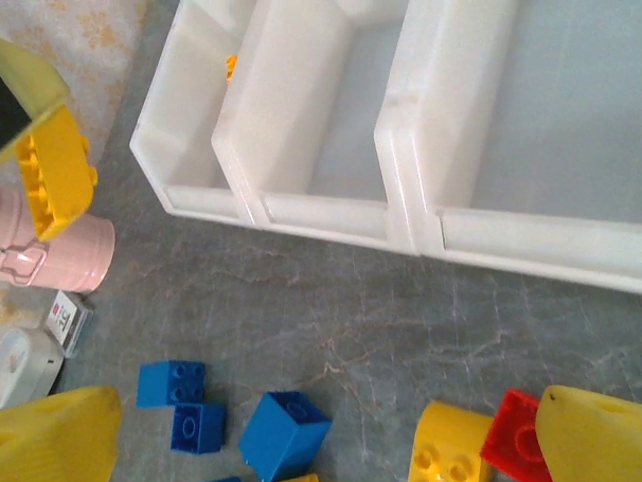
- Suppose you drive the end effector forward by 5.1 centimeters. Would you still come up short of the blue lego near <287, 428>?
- yes
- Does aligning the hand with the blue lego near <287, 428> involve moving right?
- no
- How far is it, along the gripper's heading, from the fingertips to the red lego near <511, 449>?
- Estimated 1.9 inches.
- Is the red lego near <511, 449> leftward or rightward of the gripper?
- right
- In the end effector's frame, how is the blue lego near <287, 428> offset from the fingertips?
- It's 0.9 inches to the left, 4.5 inches down and 3.6 inches forward.
